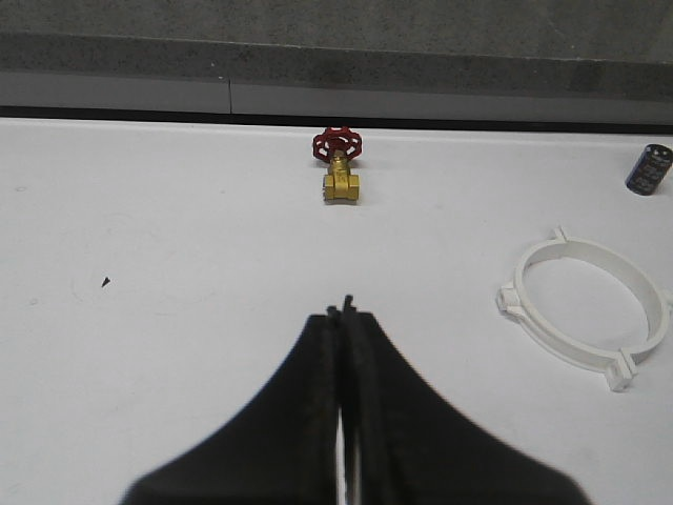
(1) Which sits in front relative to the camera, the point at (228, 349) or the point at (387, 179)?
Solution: In the comparison between the point at (228, 349) and the point at (387, 179), the closer to the camera is the point at (228, 349).
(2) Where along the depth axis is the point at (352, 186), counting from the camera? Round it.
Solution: In this image, the depth of the point at (352, 186) is roughly 0.50 meters.
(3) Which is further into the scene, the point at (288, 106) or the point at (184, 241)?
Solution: When the point at (288, 106) and the point at (184, 241) are compared by camera distance, the farther is the point at (288, 106).
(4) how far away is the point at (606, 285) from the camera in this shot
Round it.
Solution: From the viewpoint of this photo, the point at (606, 285) is 0.46 meters away.
